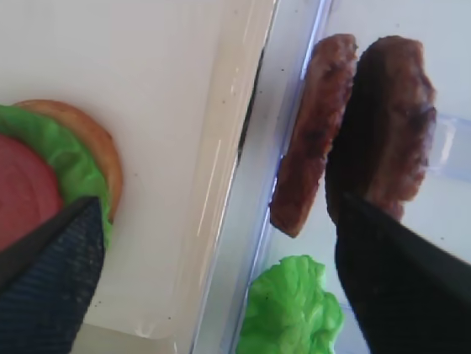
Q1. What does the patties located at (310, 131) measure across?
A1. 15 mm

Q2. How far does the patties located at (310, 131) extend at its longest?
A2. 82 mm

